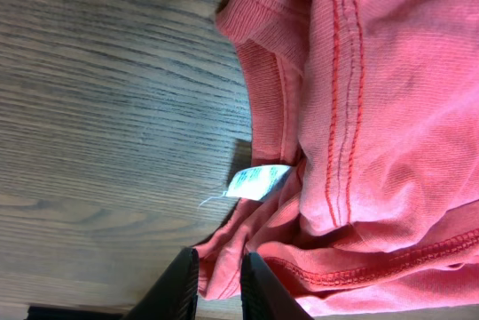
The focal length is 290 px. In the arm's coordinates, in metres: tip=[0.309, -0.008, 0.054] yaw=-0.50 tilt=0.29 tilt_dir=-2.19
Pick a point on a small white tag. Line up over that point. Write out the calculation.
Small white tag: at (259, 180)
Where the gripper would land: (225, 141)
Gap right in the picture ~ 0.019 m
Gap up in the picture ~ -0.022 m
Picture right, in the arm's axes = (cos(yaw), sin(yaw)) = (cos(-0.50), sin(-0.50)) = (0.878, -0.479)
Picture up, in the arm's axes = (-sin(yaw), cos(yaw)) = (0.479, 0.878)
Move = gap right * picture right + gap up * picture up = 0.019 * (0.878, -0.479) + (-0.022) * (0.479, 0.878) = (0.006, -0.028) m
Goal = tip + move = (0.309, -0.008) + (0.006, -0.028) = (0.315, -0.036) m
Distance to move = sqrt(0.006**2 + (-0.028)**2) = 0.029 m
Lined up already (within 0.02 m)? 0.029 >= 0.02, so no
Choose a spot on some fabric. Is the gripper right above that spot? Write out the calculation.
Fabric: at (375, 74)
Where the gripper would land: (225, 141)
Gap right in the picture ~ 0.047 m
Gap up in the picture ~ 0.050 m
Picture right, in the arm's axes = (cos(yaw), sin(yaw)) = (cos(-0.50), sin(-0.50)) = (0.878, -0.479)
Picture up, in the arm's axes = (-sin(yaw), cos(yaw)) = (0.479, 0.878)
Move = gap right * picture right + gap up * picture up = 0.047 * (0.878, -0.479) + 0.050 * (0.479, 0.878) = (0.065, 0.021) m
Goal = tip + move = (0.309, -0.008) + (0.065, 0.021) = (0.374, 0.013) m
Distance to move = sqrt(0.065**2 + 0.021**2) = 0.068 m
Lined up (within 0.02 m)? 0.068 >= 0.02, so no
